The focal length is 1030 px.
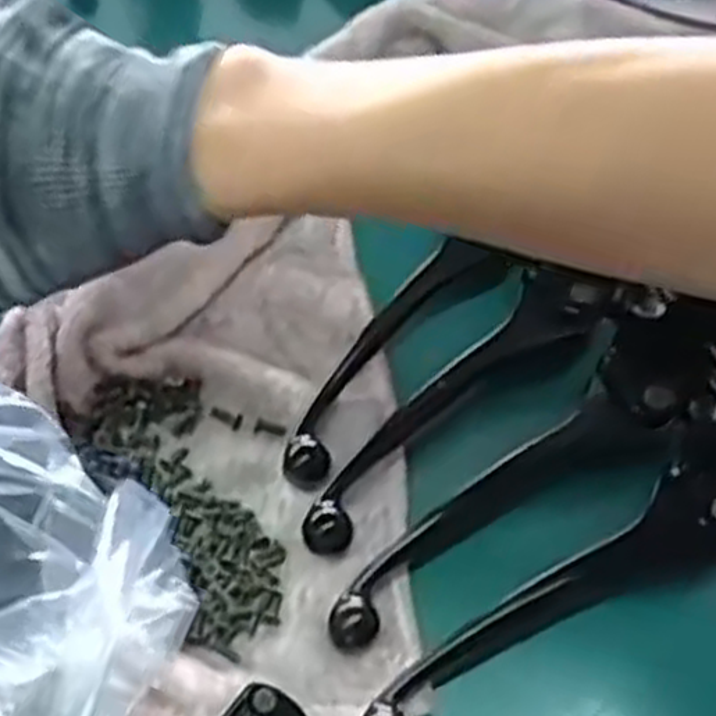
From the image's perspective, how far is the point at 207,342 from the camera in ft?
1.398

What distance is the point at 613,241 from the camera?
0.981 ft

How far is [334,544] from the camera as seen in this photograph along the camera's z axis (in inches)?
14.38

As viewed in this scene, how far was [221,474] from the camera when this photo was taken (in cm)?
39.5

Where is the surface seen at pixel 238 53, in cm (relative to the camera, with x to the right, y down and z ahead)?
(-3.5, -8.5, 29.9)

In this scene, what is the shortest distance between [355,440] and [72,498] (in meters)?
0.127

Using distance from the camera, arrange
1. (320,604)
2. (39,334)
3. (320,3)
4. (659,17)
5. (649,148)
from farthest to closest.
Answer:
(320,3) > (659,17) > (39,334) > (320,604) > (649,148)

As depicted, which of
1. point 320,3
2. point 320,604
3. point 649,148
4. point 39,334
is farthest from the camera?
point 320,3

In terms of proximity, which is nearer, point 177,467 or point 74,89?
point 74,89

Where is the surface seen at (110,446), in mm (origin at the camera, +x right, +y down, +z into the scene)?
(-97, 35, 393)

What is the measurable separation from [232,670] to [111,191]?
0.167 meters

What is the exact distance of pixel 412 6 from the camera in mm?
502

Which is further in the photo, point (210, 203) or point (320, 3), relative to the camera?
point (320, 3)

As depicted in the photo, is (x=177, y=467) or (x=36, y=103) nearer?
(x=36, y=103)

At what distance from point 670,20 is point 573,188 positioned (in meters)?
0.301

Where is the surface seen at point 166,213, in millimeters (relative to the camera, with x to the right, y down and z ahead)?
(-55, -41, 295)

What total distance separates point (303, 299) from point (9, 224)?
17.4cm

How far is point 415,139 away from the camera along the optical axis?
0.947ft

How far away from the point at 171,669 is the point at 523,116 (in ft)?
0.674

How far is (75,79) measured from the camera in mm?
294

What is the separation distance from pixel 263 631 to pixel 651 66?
21.5 centimetres

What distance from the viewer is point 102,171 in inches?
11.42

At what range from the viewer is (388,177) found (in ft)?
0.959
